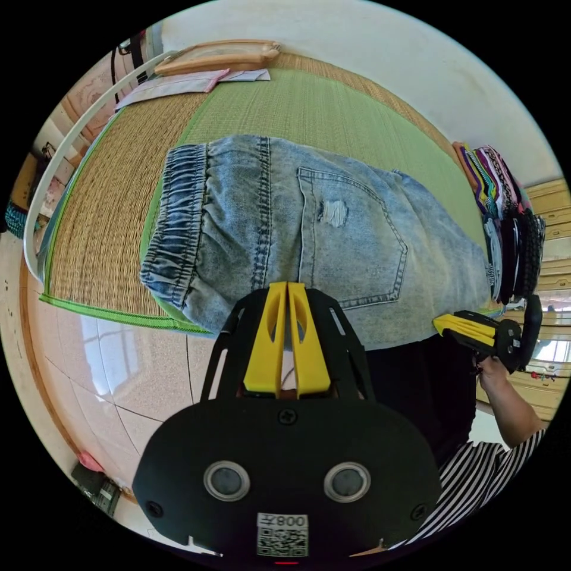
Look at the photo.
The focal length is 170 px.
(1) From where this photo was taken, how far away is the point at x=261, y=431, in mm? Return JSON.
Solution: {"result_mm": 43}
